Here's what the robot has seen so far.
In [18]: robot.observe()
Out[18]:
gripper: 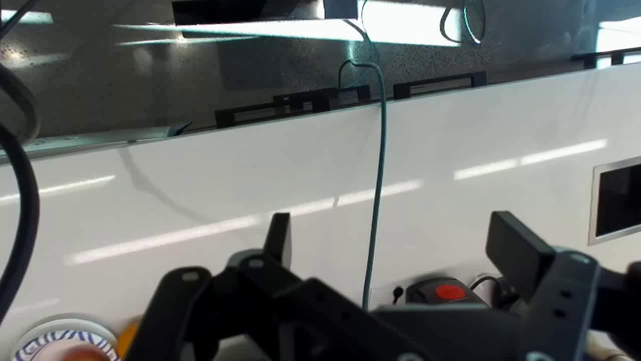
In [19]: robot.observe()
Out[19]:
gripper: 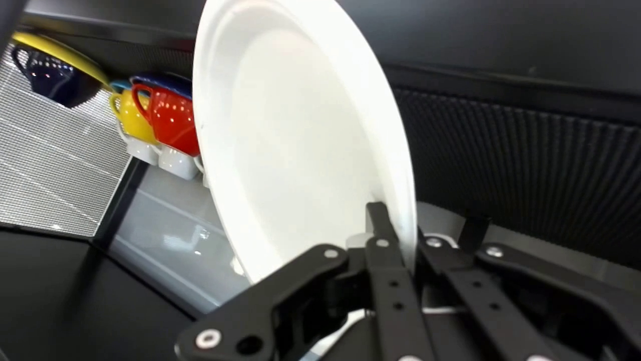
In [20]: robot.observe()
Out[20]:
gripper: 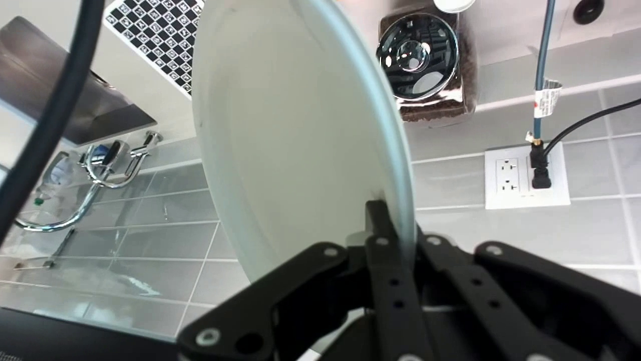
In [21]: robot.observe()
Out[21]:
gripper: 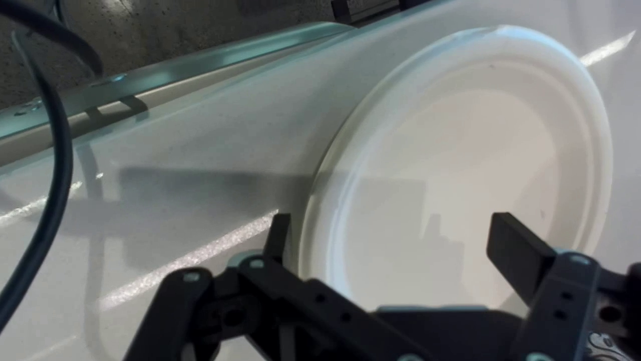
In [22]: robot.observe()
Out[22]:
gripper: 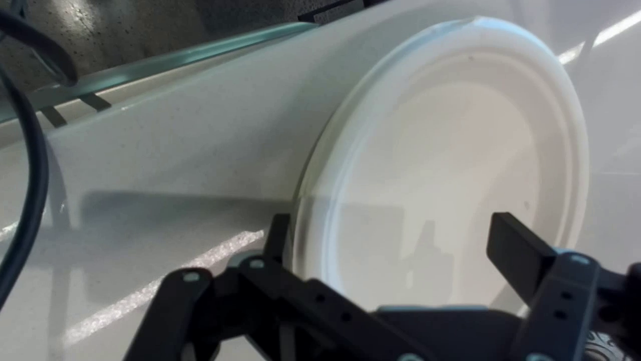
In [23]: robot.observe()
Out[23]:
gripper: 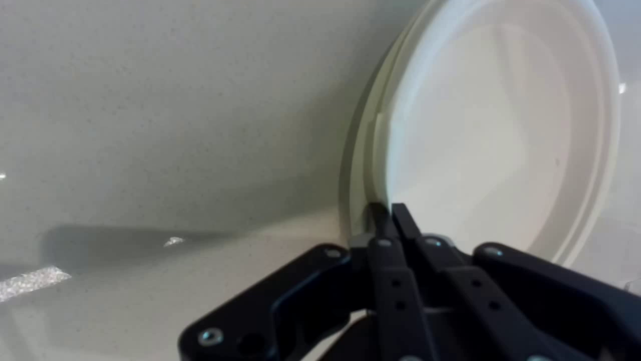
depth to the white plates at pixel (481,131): 21.5 centimeters
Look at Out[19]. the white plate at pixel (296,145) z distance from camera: 21.4 centimeters
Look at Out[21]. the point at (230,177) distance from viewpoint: 17.1 centimeters
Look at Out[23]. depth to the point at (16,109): 12.3 centimeters
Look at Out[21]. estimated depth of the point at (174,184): 16.3 centimeters
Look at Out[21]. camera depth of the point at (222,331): 11.4 centimeters
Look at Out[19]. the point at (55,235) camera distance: 76.5 centimeters
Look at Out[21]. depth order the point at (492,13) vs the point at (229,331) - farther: the point at (492,13)
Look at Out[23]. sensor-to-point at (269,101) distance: 16.1 centimeters
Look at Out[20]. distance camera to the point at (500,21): 65.6 centimeters
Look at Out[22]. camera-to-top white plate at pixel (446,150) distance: 21.2 centimeters
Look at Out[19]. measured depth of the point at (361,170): 17.3 centimeters
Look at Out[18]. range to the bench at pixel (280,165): 60.8 centimeters
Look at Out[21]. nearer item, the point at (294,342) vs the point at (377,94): the point at (294,342)
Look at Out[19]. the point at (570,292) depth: 9.9 centimeters
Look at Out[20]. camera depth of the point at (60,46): 97.3 centimeters
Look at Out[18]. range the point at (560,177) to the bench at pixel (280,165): 58.7 centimeters
